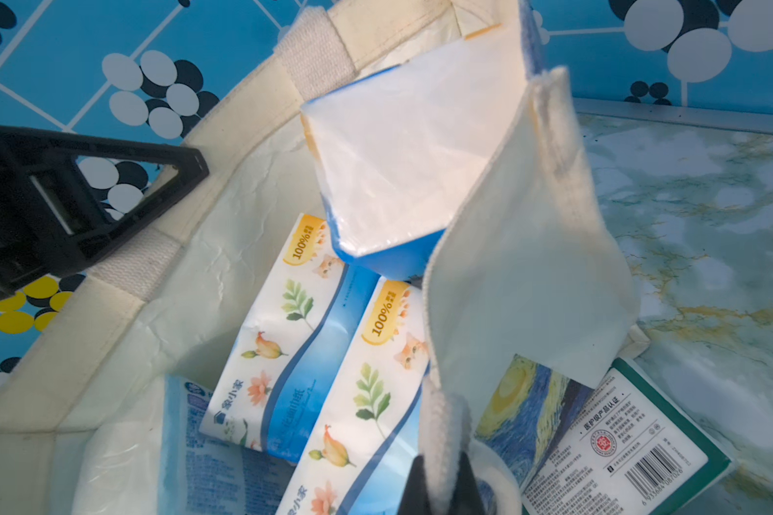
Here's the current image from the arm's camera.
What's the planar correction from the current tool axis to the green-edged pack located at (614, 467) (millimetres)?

135 millimetres right; 127 millimetres down

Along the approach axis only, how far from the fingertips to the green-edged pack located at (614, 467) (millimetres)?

Roughly 96 millimetres

